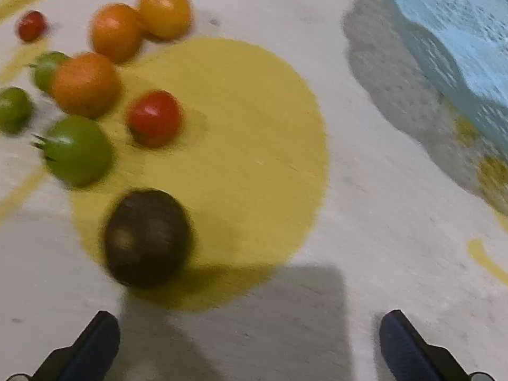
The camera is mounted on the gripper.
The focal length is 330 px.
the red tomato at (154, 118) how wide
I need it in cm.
Around 2.7 cm, I'd say.

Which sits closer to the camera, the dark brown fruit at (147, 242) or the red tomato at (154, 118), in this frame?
Pretty sure it's the dark brown fruit.

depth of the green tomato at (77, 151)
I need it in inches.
Approximately 5.1 in.

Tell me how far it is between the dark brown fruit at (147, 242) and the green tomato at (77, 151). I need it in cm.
6.0 cm

